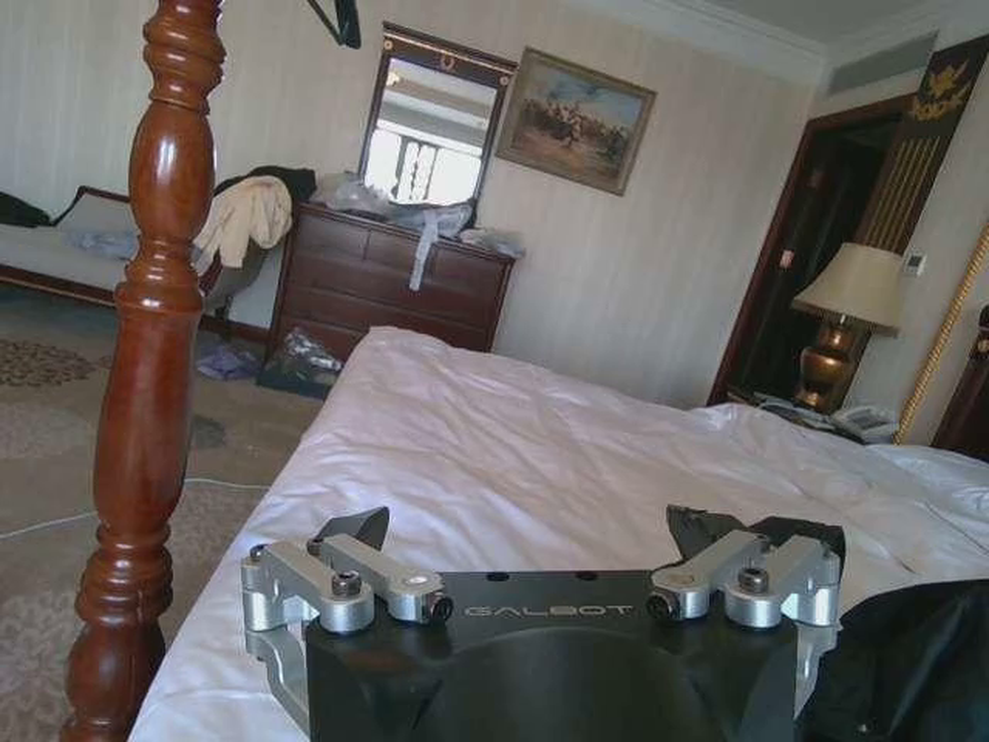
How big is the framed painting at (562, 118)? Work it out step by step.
Actual size ~ 80.0 cm
Edges: (510, 101), (638, 143)
Size in pixels = sqrt((638 - 510)**2 + (143 - 101)**2) = 135 px
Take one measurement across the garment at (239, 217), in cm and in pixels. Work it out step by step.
Actual size ~ 27.0 cm
Edges: (223, 191), (254, 241)
Size in pixels = sqrt((254 - 223)**2 + (241 - 191)**2) = 59 px
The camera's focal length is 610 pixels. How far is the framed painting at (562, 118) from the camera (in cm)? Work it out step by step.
Depth = focal length * actual size / size in pixels = 610 * 80.0 / 135 = 361.5 cm
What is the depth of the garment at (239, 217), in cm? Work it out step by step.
Depth = focal length * actual size / size in pixels = 610 * 27.0 / 59 = 279.2 cm
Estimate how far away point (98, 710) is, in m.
0.74
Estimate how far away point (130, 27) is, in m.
3.22
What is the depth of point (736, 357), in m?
3.92
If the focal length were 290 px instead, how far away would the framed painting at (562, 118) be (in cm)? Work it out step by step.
Depth = focal length * actual size / size in pixels = 290 * 80.0 / 135 = 171.9 cm
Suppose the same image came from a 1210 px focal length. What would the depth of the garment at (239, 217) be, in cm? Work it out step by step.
Depth = focal length * actual size / size in pixels = 1210 * 27.0 / 59 = 553.7 cm
